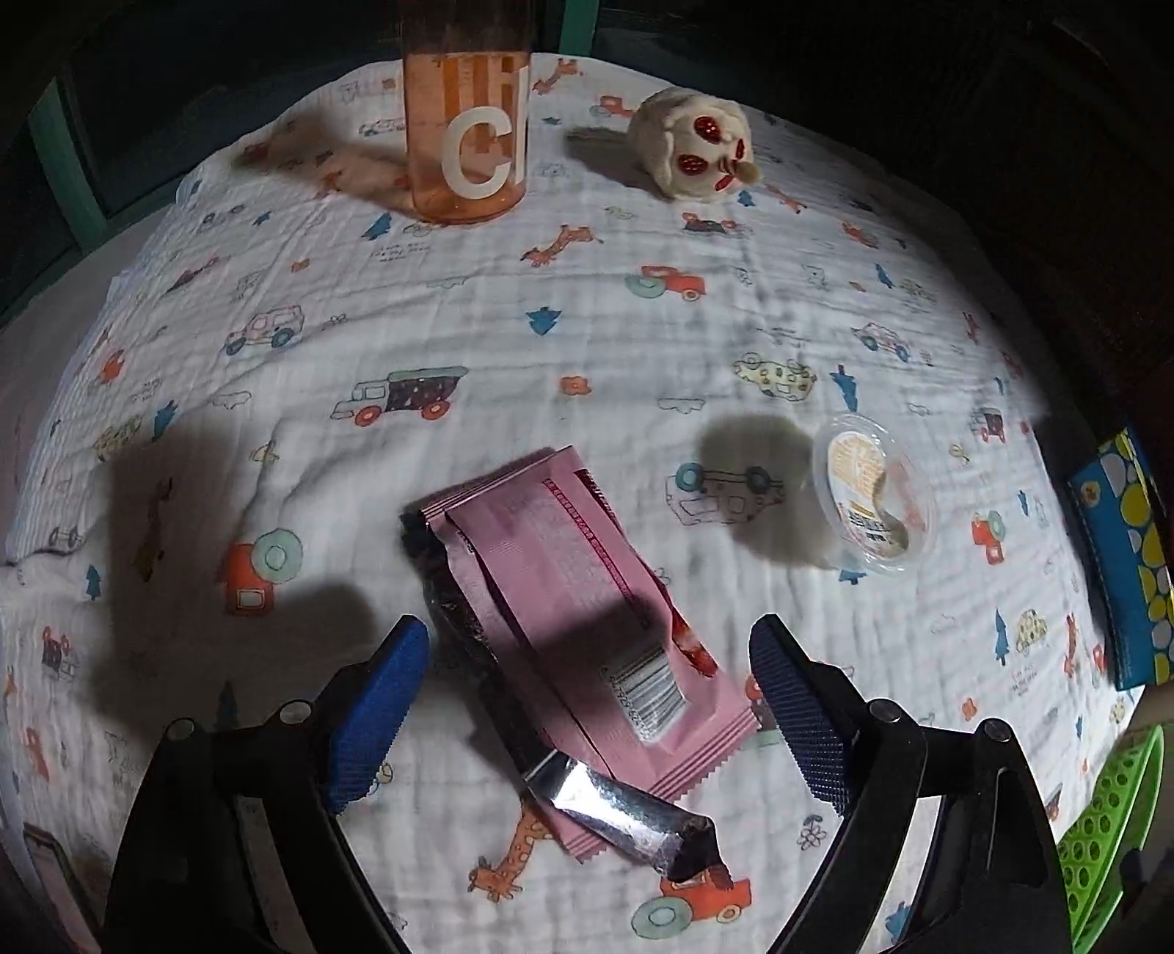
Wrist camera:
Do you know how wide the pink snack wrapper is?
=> Approx. 57 mm
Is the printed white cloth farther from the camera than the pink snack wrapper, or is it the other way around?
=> The printed white cloth
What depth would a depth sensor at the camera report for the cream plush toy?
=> Approx. 214 mm
